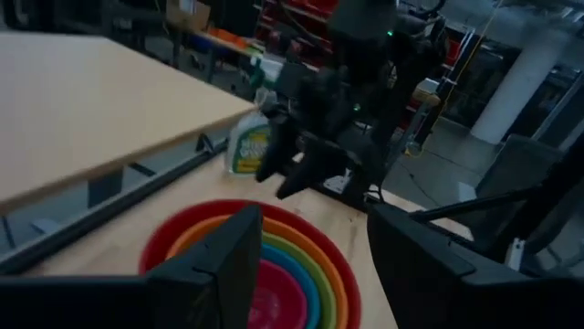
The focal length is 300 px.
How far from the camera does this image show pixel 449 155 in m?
4.446

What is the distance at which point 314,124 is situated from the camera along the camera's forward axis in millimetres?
335

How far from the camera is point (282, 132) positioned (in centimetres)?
36.7

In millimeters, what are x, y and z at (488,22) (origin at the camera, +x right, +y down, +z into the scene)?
(2848, -2122, 4279)

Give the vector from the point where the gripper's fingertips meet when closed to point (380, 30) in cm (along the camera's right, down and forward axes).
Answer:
(7.0, -14.7, 16.6)

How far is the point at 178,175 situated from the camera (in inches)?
24.44

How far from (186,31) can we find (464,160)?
4154 mm

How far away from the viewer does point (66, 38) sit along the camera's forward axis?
1.034m

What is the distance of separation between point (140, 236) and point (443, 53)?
0.606m

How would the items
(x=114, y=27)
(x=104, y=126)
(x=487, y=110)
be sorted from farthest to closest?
(x=487, y=110)
(x=114, y=27)
(x=104, y=126)

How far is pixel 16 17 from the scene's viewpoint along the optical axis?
9.713 feet

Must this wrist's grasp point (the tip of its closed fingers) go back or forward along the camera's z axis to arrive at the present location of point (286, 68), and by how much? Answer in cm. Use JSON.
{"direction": "forward", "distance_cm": 20.5}

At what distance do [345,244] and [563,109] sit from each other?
5618 millimetres

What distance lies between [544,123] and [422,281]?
599.2 centimetres

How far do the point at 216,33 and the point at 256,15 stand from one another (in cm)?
147.9

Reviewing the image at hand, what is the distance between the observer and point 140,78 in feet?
3.091

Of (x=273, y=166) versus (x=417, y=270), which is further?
(x=273, y=166)

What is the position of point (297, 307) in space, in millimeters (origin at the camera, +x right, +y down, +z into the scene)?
(5, 178, 375)

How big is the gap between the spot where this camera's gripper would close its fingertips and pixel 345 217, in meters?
0.614

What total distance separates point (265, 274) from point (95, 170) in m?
0.357

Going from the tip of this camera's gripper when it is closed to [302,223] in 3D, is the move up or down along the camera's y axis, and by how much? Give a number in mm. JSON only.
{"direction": "down", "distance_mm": 66}

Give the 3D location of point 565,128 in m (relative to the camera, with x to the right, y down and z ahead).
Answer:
(4.028, -0.581, 4.343)

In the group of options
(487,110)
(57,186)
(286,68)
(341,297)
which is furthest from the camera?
(487,110)

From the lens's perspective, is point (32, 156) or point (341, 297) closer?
point (341, 297)

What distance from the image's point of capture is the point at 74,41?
3.396 feet

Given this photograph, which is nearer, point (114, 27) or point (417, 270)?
point (417, 270)

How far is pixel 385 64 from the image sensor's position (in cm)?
32.8
